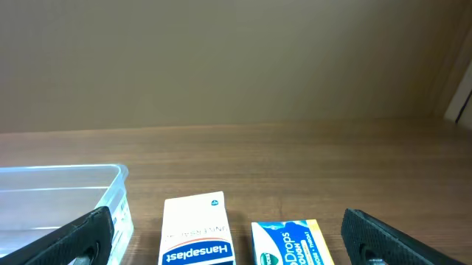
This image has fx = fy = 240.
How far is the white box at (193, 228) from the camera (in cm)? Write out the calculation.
Actual size: about 7.9 cm
Edges: (162, 228), (228, 228)
Size in pixels = 228 - 162 = 66 px
Distance from the camera = focal length * actual size / size in pixels = 240 * 7.9 / 66 = 28.7 cm
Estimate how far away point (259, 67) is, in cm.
57.5
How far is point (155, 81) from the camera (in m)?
0.59
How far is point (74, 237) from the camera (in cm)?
7.1
